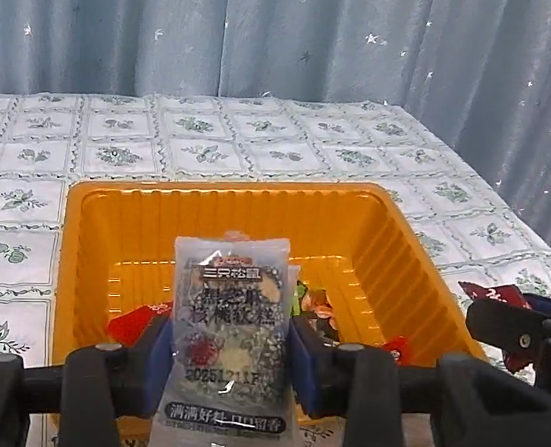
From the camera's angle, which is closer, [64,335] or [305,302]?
[64,335]

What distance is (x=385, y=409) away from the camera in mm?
78

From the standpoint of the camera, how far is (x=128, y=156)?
53.1cm

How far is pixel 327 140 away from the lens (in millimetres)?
653

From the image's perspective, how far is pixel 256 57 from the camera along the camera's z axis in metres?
0.749

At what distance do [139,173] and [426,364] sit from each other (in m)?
0.350

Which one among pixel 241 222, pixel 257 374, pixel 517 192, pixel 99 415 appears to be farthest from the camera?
pixel 517 192

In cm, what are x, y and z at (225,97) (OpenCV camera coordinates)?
(-7.8, -20.1, 74.5)

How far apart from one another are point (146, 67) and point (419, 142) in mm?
427

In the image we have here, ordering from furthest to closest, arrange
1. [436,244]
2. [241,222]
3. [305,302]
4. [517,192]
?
[517,192]
[436,244]
[241,222]
[305,302]

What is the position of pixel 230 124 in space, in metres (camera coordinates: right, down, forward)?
(-0.061, -0.136, 0.649)

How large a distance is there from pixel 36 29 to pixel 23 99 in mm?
113

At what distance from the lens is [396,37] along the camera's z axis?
0.766 m

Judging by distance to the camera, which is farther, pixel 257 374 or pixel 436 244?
pixel 436 244

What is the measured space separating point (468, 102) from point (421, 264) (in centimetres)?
73.9

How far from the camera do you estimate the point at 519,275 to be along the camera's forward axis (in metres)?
0.478

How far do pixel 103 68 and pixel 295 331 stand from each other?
0.691m

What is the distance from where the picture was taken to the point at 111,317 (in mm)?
343

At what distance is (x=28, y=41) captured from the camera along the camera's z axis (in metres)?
0.621

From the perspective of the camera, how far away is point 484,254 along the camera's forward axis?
503 millimetres

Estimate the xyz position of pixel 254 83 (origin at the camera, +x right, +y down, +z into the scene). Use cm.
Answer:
(-3.3, -23.1, 77.3)

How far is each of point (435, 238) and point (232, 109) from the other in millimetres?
349

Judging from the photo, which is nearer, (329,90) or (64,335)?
(64,335)
